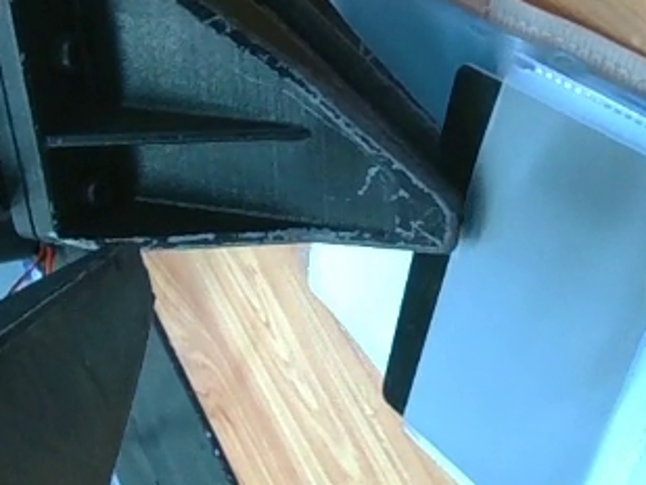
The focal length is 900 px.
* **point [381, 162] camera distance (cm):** 17
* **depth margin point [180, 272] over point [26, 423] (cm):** 26
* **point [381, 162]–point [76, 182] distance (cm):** 6
